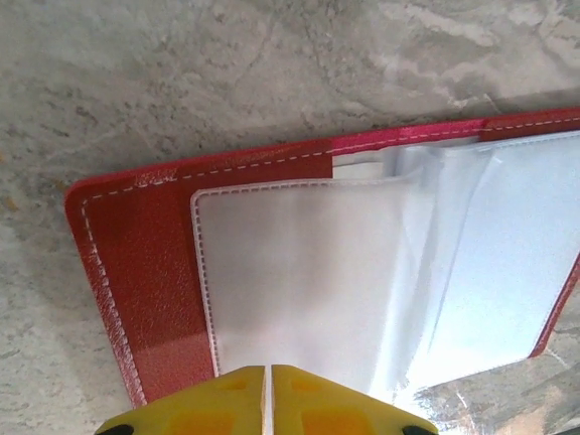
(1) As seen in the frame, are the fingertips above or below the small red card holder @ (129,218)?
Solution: In the frame, the fingertips are below the small red card holder @ (129,218).
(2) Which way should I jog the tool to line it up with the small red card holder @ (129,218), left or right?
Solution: Pretty sure it's left.
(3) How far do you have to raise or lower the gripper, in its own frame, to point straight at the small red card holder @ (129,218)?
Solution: Go 3.8 cm up.
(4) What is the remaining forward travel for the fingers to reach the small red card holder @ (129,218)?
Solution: I'd say 1.2 cm.
